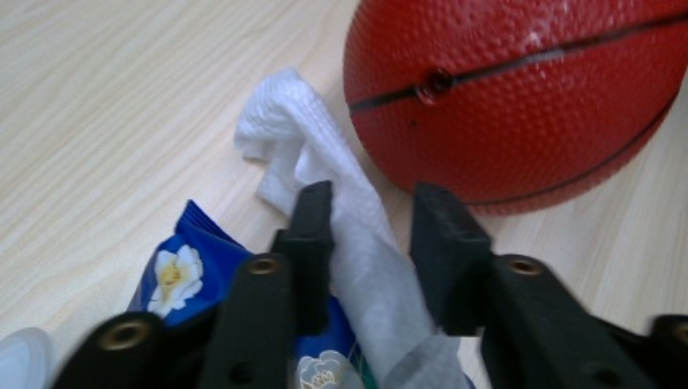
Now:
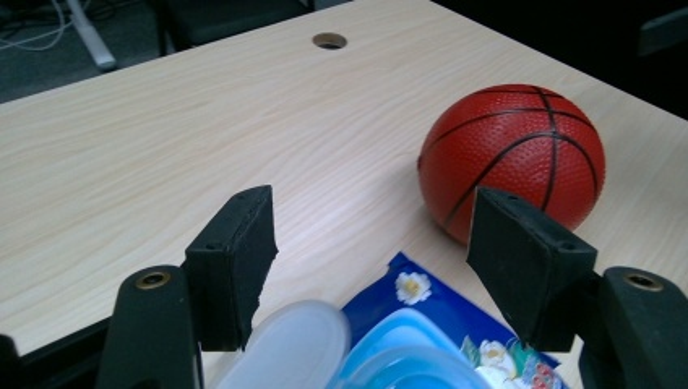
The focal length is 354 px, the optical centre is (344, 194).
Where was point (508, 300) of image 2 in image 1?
on the gripper
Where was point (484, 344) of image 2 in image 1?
[299, 365]
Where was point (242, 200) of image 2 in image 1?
on the gripper
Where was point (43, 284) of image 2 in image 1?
out of view
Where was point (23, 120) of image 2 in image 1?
out of view
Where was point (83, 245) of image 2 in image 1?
out of view
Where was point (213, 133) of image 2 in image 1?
out of view
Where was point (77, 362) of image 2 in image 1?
on the gripper
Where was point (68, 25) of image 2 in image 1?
out of view
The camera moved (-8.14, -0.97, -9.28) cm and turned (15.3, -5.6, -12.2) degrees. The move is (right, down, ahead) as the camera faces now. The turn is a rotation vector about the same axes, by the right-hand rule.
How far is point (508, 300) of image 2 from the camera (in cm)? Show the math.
In image 1: it moves with the camera, so can't triangulate
Estimated depth ≈ 8.3 cm
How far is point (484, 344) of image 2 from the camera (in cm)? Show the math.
In image 1: (299, 365)
Lens distortion: small
Corrected for the turn = (299, 365) rotated by (-15.3, 5.6, 12.2) degrees = (276, 485)
Parallax in x = 276 − 484 = -208 px
Pixels from centre = 276 − 344 = -68 px
Depth = (focal length × move right − pixels from centre × move ahead) / parallax = (354 × (-8.14) − (-68) × (-9.28)) / (-208) = (-2881.56 − 631.04) / (-208) = -3512.6 / (-208) = 16.9 cm
